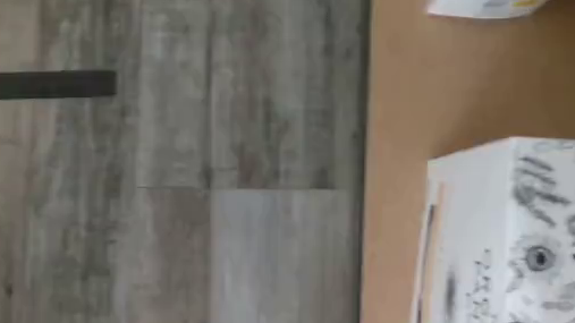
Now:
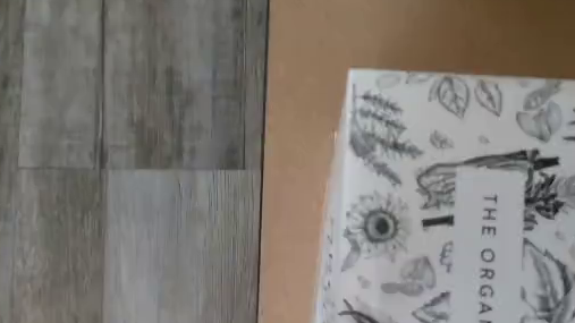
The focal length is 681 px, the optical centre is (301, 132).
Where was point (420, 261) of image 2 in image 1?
[571, 285]
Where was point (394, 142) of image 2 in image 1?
[548, 194]
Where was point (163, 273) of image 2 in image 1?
[262, 282]
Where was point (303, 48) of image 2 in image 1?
[399, 87]
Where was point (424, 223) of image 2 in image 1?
[574, 257]
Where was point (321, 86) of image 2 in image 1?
[416, 121]
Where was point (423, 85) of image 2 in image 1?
[570, 151]
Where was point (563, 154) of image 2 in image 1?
out of view
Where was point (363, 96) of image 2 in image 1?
[522, 158]
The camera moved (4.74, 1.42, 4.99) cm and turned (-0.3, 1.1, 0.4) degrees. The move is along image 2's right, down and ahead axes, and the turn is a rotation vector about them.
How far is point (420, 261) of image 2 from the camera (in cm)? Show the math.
Match in image 1: (571, 285)
Lens distortion: small
With the camera's turn undone = (571, 285) rotated by (0.3, -1.1, -0.4) degrees = (557, 278)
Disparity in x = 557 - 420 = 137 px
Pixels from centre = 557 - 301 = 256 px
Depth = (focal length * move right - pixels from centre * move ahead) / disparity = (681 * 4.74 - 256 * 4.99) / 137 = (3227.94 - 1277.44) / 137 = 1950.5 / 137 = 14.2 cm
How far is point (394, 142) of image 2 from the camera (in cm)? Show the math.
Match in image 1: (548, 194)
Lens distortion: small
With the camera's turn undone = (548, 194) rotated by (0.3, -1.1, -0.4) degrees = (534, 188)
Disparity in x = 534 - 394 = 140 px
Pixels from centre = 534 - 301 = 233 px
Depth = (focal length * move right - pixels from centre * move ahead) / disparity = (681 * 4.74 - 233 * 4.99) / 140 = (3227.94 - 1162.67) / 140 = 2065.27 / 140 = 14.8 cm
